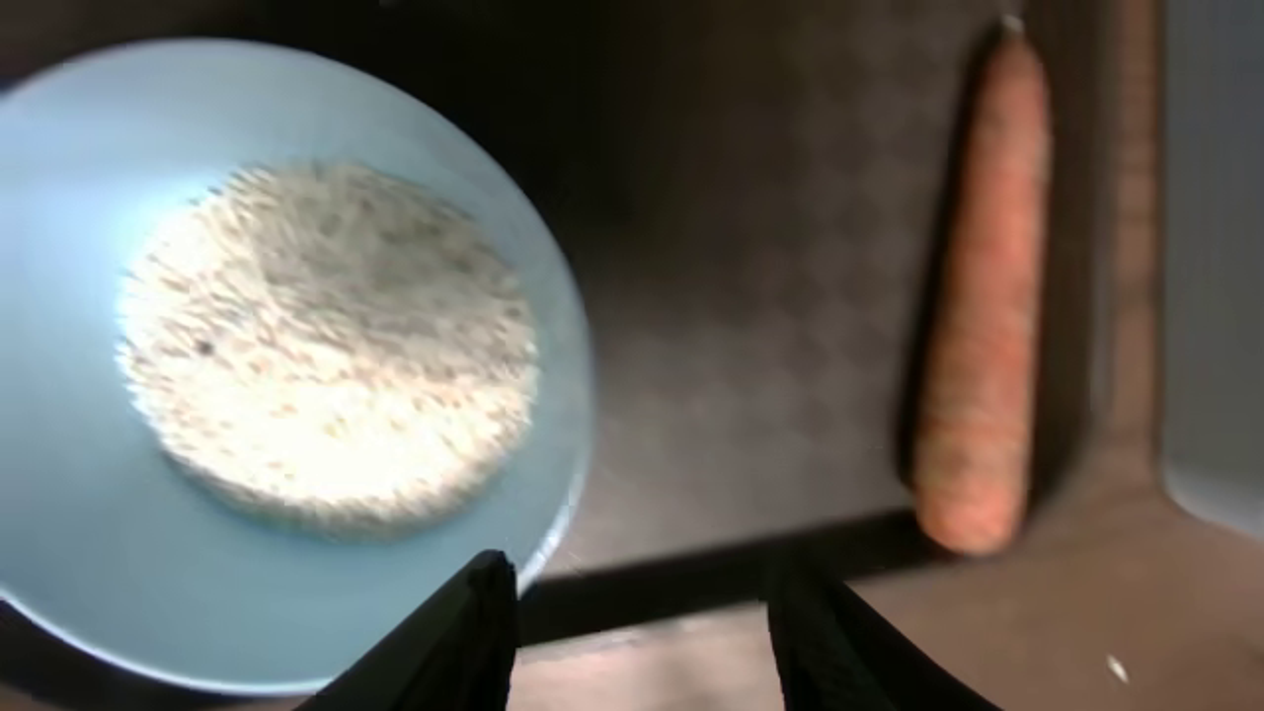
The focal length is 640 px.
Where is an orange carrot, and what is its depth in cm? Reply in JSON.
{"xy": [972, 453], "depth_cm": 15.7}
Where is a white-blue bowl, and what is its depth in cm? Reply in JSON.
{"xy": [230, 605], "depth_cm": 13.6}
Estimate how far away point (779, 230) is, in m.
0.17
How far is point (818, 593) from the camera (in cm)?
7.8
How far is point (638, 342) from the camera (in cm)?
16.8
